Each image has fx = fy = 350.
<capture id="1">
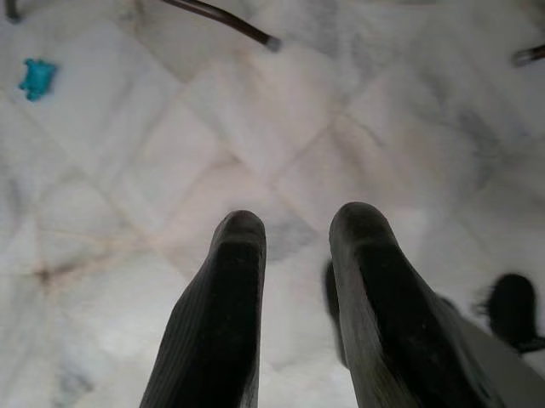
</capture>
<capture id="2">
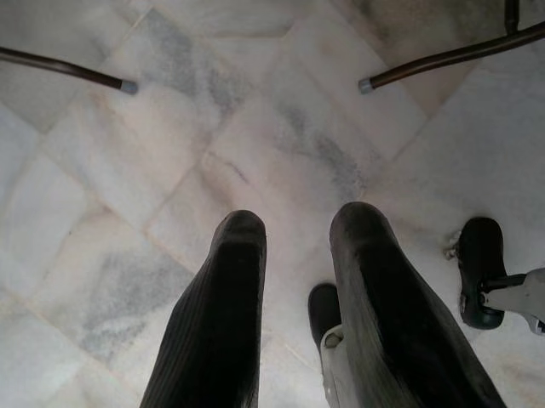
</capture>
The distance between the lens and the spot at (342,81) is 64.5 cm.
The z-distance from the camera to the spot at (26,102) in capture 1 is 80.2 cm.
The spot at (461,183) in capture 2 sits 62.6 cm from the camera.
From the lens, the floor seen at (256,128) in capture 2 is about 65.2 cm away.
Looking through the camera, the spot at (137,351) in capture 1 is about 69.1 cm away.
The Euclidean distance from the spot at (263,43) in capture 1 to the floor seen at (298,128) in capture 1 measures 17.2 cm.
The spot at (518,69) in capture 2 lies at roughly 62.4 cm from the camera.
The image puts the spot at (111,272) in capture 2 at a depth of 65.6 cm.
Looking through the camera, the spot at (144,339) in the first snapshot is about 68.9 cm away.
